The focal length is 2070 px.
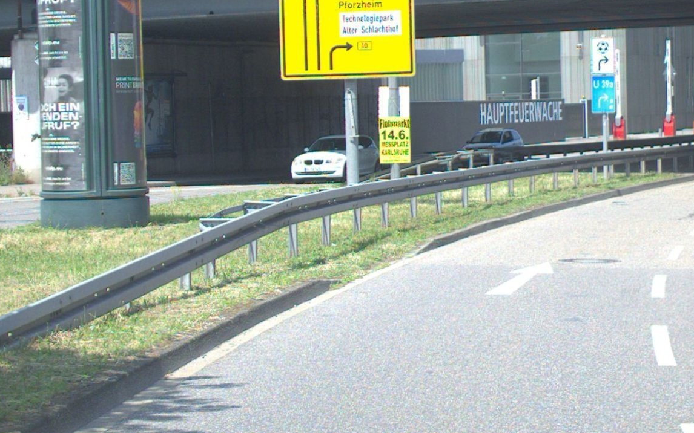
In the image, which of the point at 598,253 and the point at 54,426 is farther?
the point at 598,253

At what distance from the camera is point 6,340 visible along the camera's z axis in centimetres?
1307

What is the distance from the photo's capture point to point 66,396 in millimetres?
11118

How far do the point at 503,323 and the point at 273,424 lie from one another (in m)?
6.33

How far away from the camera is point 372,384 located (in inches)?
509

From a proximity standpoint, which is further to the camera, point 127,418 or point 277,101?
point 277,101

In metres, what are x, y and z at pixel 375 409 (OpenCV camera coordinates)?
(0.16, 1.08, 11.74)

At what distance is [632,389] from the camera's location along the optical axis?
12.8 metres

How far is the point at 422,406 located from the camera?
1182cm

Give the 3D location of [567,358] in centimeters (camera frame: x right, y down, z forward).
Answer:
(154, 99, 1453)

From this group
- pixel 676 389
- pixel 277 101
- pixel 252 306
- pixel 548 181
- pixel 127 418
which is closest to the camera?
pixel 127 418

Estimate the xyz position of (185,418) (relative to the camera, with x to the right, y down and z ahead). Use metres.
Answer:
(-0.87, 1.09, 11.25)

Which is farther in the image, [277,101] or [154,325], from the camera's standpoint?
[277,101]

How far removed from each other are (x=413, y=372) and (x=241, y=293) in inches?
186

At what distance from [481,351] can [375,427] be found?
3.87 meters

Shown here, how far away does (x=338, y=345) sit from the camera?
15288mm

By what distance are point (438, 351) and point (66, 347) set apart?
9.15 ft

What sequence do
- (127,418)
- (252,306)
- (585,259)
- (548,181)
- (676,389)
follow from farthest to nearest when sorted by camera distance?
(548,181) → (585,259) → (252,306) → (676,389) → (127,418)

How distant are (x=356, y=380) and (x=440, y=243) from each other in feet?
46.4

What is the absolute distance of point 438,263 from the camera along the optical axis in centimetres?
2455

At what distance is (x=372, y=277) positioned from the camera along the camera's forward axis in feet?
71.8

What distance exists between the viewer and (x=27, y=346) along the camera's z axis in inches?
523

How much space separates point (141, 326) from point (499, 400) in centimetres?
368
